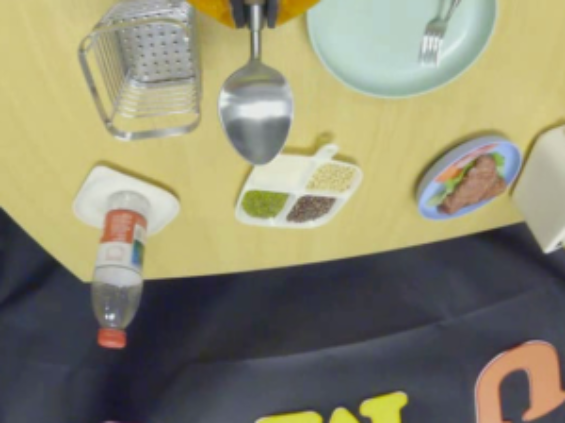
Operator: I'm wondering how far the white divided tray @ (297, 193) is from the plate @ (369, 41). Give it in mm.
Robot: 249
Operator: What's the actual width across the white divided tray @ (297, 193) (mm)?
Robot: 179
